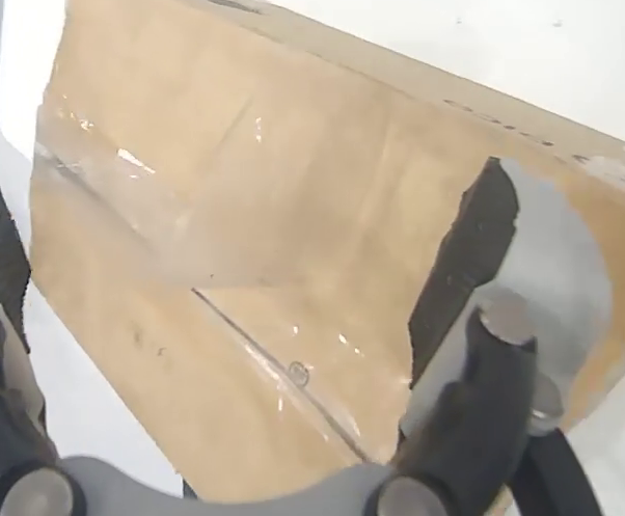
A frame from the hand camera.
Which of pixel 484,346 and pixel 237,91 is at the greater distance from the camera? pixel 237,91
how far apart pixel 217,321 and pixel 299,110 about 0.104 m
Estimate the distance that separates pixel 239,47 and pixel 346,297. about 0.106 m
Depth of pixel 346,297 from the viewer? about 0.185 m
In this image, which is closer: pixel 217,321 or pixel 239,47? pixel 239,47
pixel 299,110 or pixel 150,12 nearer to camera pixel 299,110
Can you measure pixel 150,12 to pixel 237,91? about 0.069 m
